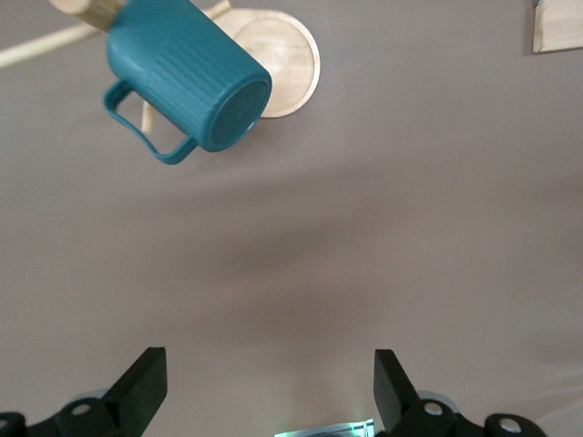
left/right shift for the cup at 170,56: Left by 0.07 m
sensor-to-cup at 170,56 distance: 0.24 m
